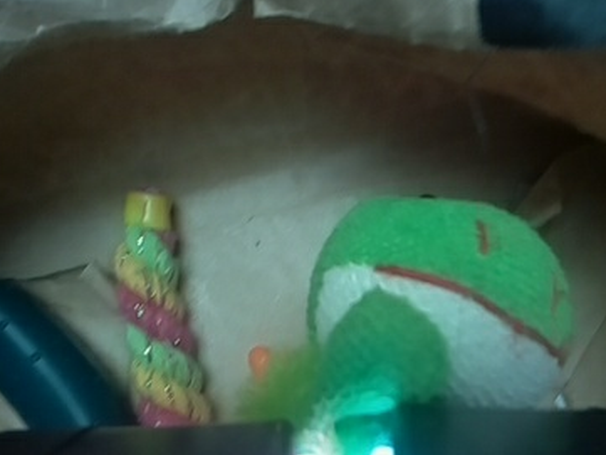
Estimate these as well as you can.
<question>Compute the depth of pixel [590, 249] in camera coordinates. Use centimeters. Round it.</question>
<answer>It's roughly 19 centimetres from the lens.</answer>
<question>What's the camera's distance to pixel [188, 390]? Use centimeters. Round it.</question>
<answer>The depth is 16 centimetres.</answer>
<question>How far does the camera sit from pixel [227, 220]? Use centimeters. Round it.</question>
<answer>It's roughly 19 centimetres from the lens.</answer>
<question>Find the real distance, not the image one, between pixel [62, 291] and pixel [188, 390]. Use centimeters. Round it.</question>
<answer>Somewhere around 5 centimetres.</answer>
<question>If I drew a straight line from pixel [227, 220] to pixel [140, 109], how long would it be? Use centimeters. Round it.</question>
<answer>4 centimetres</answer>
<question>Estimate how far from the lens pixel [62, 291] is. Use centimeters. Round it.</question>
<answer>Around 18 centimetres.</answer>
